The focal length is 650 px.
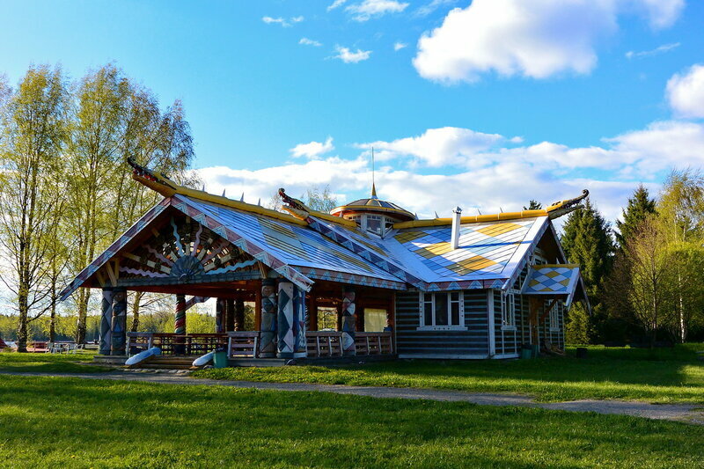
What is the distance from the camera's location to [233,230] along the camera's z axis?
1847 cm

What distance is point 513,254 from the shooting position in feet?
77.5

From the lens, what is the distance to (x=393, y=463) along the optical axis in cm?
694

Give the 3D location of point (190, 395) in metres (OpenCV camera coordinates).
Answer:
(-2.96, 2.95, 11.85)

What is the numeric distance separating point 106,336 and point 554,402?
621 inches

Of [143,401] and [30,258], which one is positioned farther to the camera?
[30,258]

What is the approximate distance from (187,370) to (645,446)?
44.0 ft

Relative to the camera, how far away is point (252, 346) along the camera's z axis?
1903 cm

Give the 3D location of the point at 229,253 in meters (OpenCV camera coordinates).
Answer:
(-3.72, 0.59, 19.64)

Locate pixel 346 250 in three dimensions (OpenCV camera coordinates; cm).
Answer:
(-22, 60, 2469)

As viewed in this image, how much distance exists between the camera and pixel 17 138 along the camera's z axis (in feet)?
97.1

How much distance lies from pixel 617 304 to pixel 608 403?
83.3 feet

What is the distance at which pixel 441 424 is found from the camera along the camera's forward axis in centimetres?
905

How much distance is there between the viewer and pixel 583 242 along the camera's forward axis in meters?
45.0

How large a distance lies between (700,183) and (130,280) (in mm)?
34884

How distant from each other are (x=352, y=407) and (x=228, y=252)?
1049 cm

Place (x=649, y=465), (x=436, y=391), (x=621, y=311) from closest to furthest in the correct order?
(x=649, y=465) → (x=436, y=391) → (x=621, y=311)

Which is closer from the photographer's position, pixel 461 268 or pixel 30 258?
pixel 461 268

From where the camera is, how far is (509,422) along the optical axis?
9234 mm

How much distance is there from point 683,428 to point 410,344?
598 inches

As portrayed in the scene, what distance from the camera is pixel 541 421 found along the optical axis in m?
9.37

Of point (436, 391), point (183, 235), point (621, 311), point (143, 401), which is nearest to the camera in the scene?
point (143, 401)

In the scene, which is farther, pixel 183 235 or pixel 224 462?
pixel 183 235
